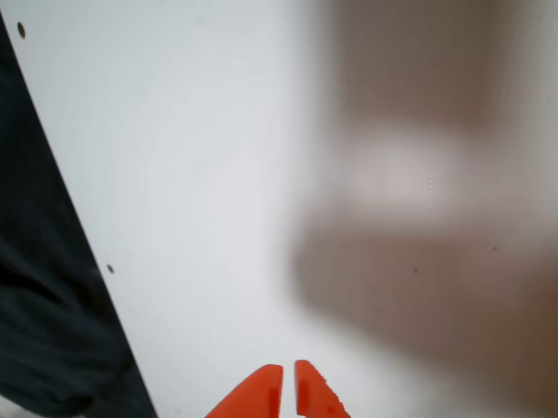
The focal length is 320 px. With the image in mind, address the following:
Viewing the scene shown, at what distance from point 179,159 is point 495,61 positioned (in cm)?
11.5

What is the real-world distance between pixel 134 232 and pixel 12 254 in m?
0.235

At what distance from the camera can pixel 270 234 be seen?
129 millimetres

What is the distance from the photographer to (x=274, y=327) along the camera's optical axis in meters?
0.152

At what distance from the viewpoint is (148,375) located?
0.284 m

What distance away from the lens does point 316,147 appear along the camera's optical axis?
10.2 centimetres

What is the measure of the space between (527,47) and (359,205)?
55mm

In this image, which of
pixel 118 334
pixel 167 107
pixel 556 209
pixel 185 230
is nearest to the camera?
pixel 556 209

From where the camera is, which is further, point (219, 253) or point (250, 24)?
point (219, 253)

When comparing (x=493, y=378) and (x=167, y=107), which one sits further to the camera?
(x=167, y=107)

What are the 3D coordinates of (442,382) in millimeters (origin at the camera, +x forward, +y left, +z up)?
(114, -59, -62)

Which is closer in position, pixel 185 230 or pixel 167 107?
pixel 167 107

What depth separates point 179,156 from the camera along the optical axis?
13.8 centimetres

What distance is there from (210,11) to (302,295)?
0.110 m

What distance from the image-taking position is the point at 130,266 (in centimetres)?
21.0

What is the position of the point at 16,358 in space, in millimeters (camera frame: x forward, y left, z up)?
(418, 358, -205)

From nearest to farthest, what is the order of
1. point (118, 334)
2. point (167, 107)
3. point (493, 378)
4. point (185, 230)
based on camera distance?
1. point (493, 378)
2. point (167, 107)
3. point (185, 230)
4. point (118, 334)

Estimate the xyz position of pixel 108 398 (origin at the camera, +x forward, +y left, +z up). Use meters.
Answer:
(0.618, 0.338, -0.377)

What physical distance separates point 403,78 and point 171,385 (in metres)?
0.281

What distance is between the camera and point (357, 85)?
0.289 ft

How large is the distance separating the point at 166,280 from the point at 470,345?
0.515 feet

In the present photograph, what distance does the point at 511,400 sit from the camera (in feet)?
0.336

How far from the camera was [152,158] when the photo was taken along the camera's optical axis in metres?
0.148
